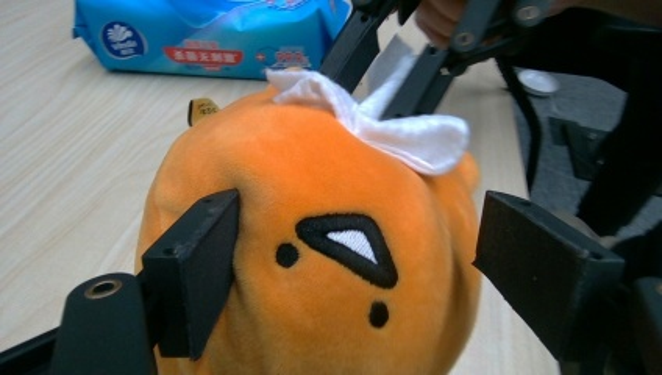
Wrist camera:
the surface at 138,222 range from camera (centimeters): 19.0
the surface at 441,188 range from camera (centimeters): 11.3
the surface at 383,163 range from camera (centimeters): 10.4
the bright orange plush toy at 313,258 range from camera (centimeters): 8.3
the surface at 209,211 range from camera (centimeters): 7.6
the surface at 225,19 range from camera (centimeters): 24.4
